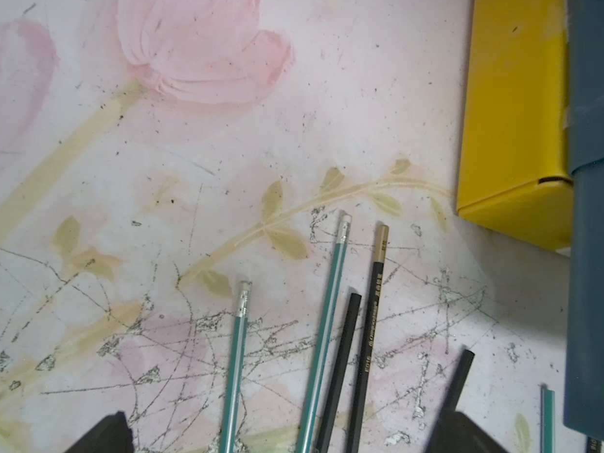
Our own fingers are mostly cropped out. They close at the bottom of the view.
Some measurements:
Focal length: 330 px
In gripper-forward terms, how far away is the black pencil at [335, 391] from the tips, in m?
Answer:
I'd say 0.076 metres.
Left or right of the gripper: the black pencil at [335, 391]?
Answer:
From what I can see, right.
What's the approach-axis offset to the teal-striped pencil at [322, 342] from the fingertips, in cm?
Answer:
About 9.2 centimetres along the axis.
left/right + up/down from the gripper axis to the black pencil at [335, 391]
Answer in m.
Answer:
The in-plane displacement from the gripper axis to the black pencil at [335, 391] amounts to 0.031 metres to the right and 0.072 metres down.
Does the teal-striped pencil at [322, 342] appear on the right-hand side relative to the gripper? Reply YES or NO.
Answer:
YES
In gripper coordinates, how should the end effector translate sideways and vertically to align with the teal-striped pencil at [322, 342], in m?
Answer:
Go 0.024 metres to the right and 0.050 metres down.
